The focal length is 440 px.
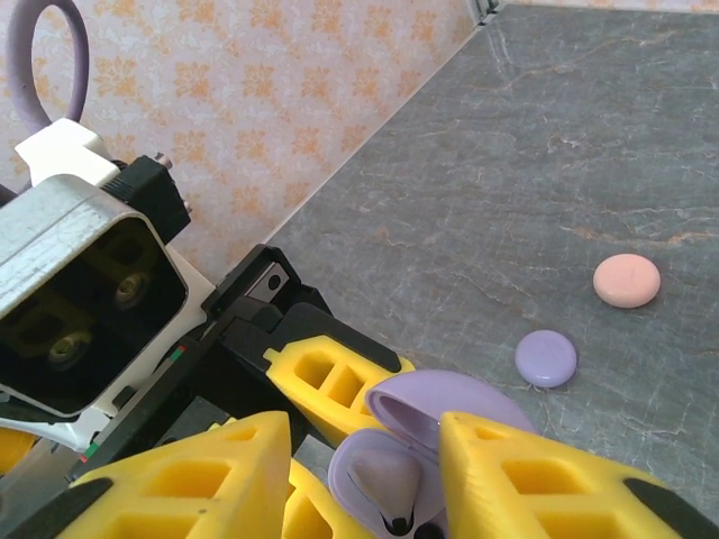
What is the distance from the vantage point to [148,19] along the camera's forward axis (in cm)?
55.0

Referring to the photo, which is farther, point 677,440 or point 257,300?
point 677,440

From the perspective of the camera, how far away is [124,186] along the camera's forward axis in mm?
109

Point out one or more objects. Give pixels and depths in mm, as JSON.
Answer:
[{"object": "pink round case", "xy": [627, 280], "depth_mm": 365}, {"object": "earbud", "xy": [388, 477], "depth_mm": 102}]

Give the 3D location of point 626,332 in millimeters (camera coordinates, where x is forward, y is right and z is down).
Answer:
(363, 219, 56)

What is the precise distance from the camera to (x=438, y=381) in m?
0.101

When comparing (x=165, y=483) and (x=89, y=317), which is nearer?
(x=165, y=483)

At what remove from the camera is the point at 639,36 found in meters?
0.534

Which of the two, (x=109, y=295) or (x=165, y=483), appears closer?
(x=165, y=483)

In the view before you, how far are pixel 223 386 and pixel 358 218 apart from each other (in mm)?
485

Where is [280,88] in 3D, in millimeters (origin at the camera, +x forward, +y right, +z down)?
(677, -129, -275)

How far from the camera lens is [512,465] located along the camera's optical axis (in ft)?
0.228

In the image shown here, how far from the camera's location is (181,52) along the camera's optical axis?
0.585 meters

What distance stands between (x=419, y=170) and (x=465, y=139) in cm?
7.3

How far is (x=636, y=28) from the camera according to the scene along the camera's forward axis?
1.785 feet

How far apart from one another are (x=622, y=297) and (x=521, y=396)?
11.9 centimetres

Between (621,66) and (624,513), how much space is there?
1.989ft

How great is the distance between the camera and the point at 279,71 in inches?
26.13
